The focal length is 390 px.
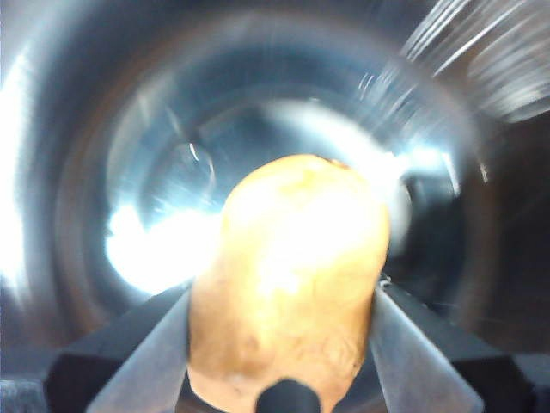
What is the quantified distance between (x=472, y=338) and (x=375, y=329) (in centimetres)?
2.9

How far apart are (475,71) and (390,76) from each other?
0.115ft

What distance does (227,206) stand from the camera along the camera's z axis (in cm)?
10.9

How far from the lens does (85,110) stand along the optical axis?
0.171m

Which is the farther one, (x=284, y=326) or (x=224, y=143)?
(x=224, y=143)

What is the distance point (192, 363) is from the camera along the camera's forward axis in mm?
106

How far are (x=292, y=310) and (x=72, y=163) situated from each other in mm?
133

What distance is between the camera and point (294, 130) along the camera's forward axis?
0.215m

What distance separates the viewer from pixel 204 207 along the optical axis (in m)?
0.219

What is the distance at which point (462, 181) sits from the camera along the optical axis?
0.634 ft

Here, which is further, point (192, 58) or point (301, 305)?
point (192, 58)

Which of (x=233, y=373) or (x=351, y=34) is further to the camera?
(x=351, y=34)

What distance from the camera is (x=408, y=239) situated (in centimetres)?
21.0

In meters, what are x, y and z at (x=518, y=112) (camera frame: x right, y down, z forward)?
(0.101, -0.040, 0.166)

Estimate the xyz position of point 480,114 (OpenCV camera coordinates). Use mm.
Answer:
(90, -41, 176)

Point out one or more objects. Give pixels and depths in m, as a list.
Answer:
- potato (288, 275): 0.096 m

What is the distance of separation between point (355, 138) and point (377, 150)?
0.54 inches

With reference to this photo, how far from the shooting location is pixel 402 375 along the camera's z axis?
9.7 cm
